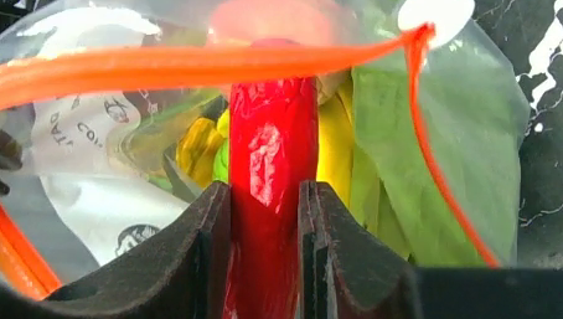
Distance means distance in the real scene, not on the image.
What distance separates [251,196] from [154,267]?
0.06 m

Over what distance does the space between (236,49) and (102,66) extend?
0.090 ft

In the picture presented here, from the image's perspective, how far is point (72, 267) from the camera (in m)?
0.49

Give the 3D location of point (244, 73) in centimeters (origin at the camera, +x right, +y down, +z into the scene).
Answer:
(-0.8, -1.8, 11.4)

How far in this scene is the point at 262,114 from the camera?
0.472ft

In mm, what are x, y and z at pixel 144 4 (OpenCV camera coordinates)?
(-29, -33, 114)

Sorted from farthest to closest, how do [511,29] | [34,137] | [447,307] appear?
[511,29], [34,137], [447,307]

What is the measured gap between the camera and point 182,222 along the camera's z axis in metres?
0.11

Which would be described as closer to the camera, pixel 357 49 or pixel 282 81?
pixel 357 49

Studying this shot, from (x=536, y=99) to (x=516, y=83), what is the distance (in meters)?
0.01

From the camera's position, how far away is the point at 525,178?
28.1 centimetres

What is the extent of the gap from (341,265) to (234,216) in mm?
63

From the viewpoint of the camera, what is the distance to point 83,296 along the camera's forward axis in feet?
0.24

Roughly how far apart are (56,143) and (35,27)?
0.120 feet

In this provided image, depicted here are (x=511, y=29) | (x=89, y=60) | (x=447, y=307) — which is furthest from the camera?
(x=511, y=29)

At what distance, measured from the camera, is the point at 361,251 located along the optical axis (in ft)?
0.30

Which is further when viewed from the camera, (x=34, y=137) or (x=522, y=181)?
(x=522, y=181)

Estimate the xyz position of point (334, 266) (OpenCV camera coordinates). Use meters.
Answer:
(0.008, 0.016, 0.084)

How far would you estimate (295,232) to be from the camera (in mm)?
146

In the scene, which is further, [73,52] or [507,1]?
[507,1]

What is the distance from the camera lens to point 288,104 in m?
0.14

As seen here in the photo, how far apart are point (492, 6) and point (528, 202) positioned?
10.8 centimetres

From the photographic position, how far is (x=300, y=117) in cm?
14.6
